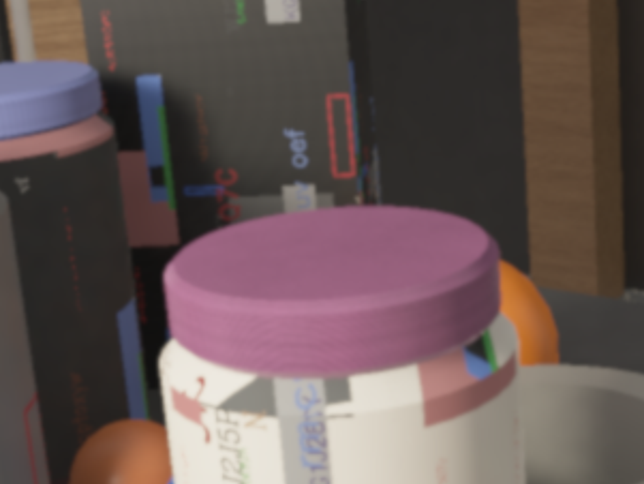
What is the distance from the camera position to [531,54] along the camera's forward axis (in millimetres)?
2940

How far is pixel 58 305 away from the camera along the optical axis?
1.577 feet

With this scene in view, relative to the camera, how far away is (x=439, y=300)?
0.262 m

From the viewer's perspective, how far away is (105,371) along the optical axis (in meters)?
0.498

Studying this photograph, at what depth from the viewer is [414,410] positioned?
26.0cm

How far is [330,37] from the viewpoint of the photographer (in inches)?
20.90

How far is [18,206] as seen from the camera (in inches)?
18.40

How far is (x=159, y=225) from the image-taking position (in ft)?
1.845

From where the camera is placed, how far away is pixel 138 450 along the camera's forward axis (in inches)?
17.31
